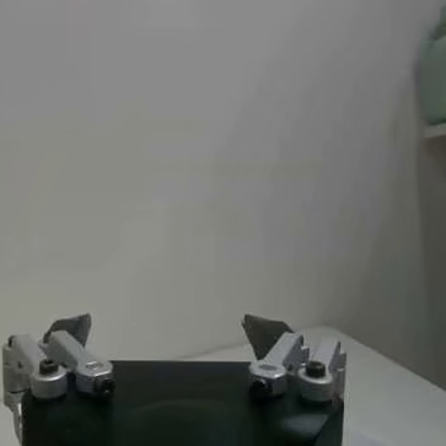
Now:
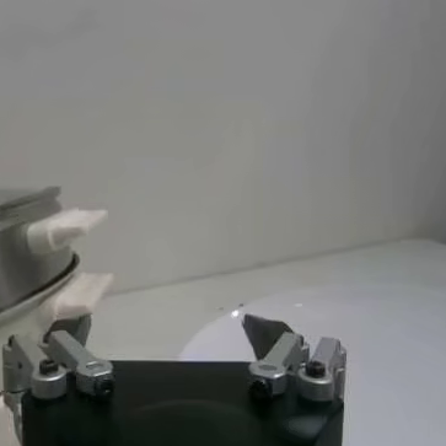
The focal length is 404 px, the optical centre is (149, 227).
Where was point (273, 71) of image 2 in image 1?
[170, 153]
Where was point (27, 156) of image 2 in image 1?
out of view
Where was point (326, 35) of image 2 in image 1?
[222, 119]
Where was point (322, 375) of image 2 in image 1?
on the gripper
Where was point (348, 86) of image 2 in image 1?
[246, 170]
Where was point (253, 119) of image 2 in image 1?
[150, 202]
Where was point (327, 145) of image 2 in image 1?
[228, 230]
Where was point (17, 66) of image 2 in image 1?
out of view
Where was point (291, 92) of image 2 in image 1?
[189, 175]
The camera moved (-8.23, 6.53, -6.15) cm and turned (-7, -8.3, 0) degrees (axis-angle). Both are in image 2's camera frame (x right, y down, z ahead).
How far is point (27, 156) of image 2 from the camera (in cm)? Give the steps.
In image 1: out of view, so can't triangulate
Depth: about 70.5 cm
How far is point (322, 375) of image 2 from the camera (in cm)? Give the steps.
In image 1: it moves with the camera, so can't triangulate
Depth: about 14.5 cm
